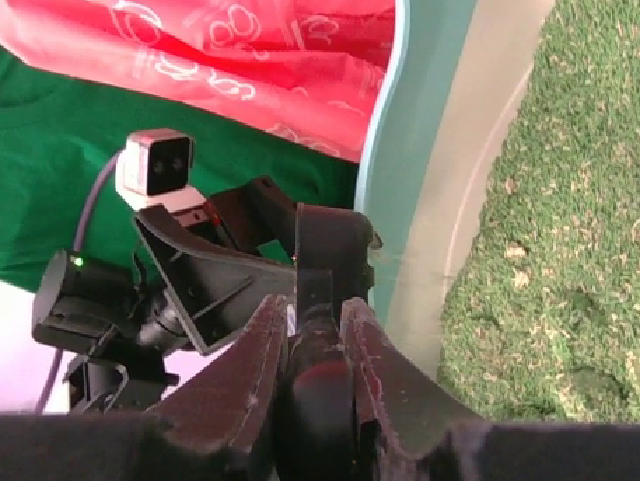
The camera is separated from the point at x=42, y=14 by 0.379 m.
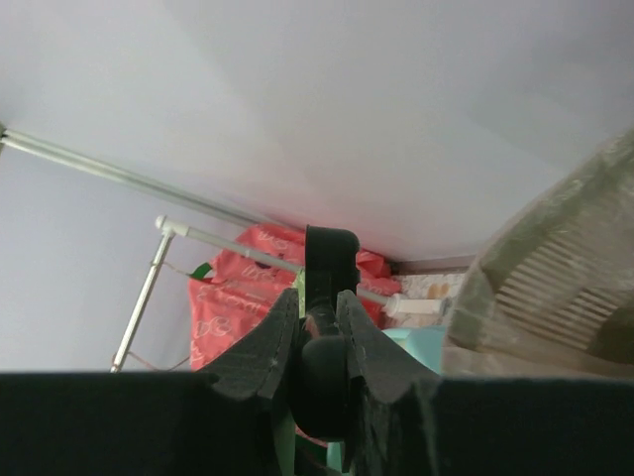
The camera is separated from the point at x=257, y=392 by 0.066 m.
